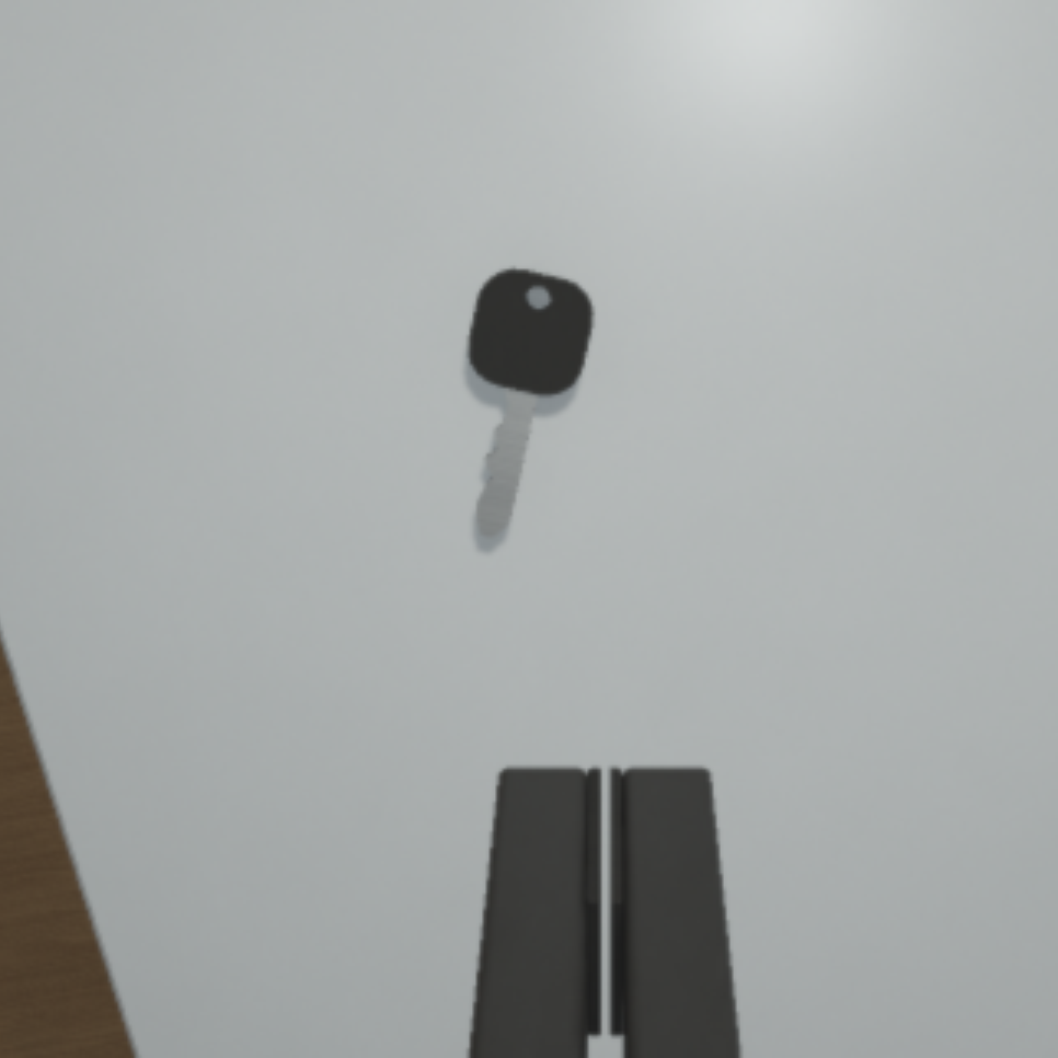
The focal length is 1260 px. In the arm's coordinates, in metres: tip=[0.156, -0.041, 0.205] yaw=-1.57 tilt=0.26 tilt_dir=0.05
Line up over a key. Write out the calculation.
Key: at (524, 369)
Where the gripper would land: (612, 507)
Error right in the picture ≈ -0.015 m
Error up in the picture ≈ 0.025 m
Picture right, in the arm's axes = (cos(yaw), sin(yaw)) = (cos(-1.57), sin(-1.57)) = (0.001, -1.000)
Picture up, in the arm's axes = (-sin(yaw), cos(yaw)) = (1.000, 0.001)
Move = error right × picture right + error up × picture up = -0.015 × (0.001, -1.000) + 0.025 × (1.000, 0.001) = (0.025, 0.015) m
New position = tip + move = (0.156, -0.041) + (0.025, 0.015) = (0.181, -0.026) m
Length of the move = √(0.025² + 0.015²) = 0.029 m
Lined up before the move (within 0.02 m)? 0.029 ≥ 0.02, so no
